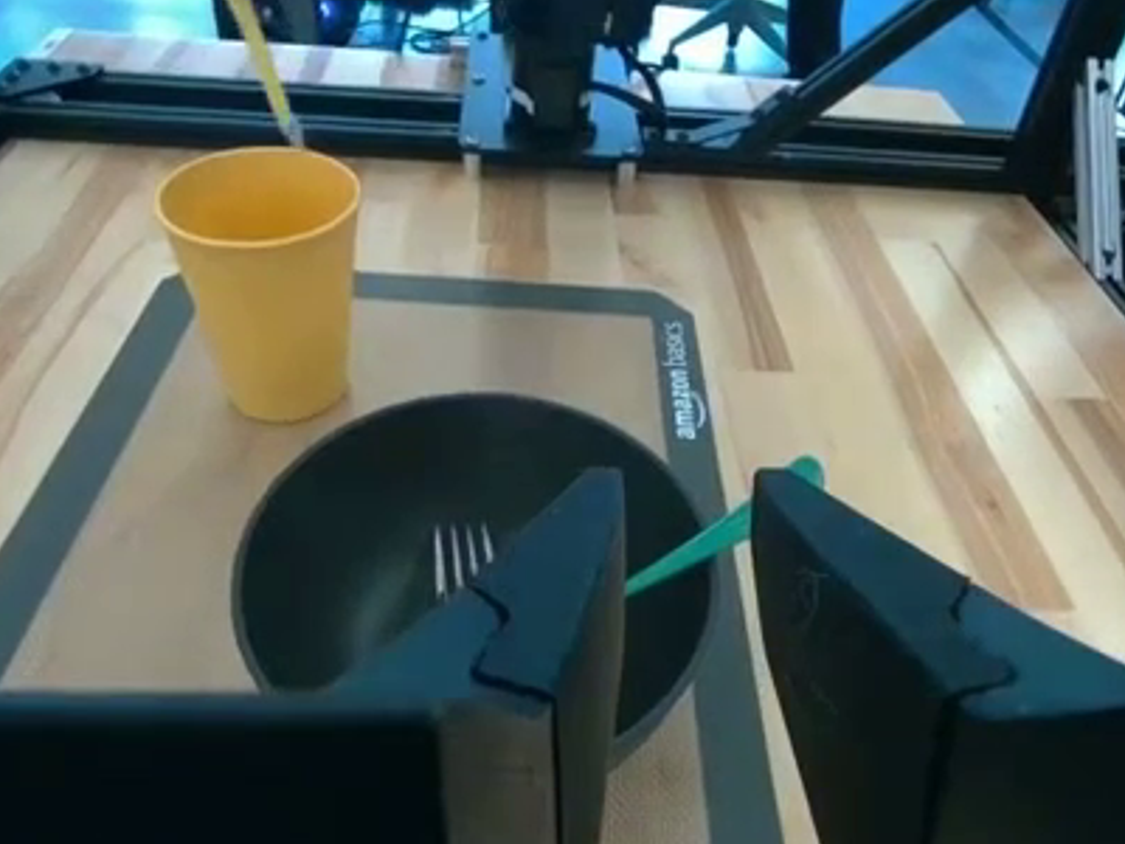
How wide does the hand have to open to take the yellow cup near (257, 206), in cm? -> 7cm
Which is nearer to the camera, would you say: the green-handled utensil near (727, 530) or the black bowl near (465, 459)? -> the green-handled utensil
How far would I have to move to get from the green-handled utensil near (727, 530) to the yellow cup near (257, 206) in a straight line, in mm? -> 262mm
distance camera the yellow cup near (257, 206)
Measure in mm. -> 413mm
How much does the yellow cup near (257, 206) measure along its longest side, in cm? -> 12cm
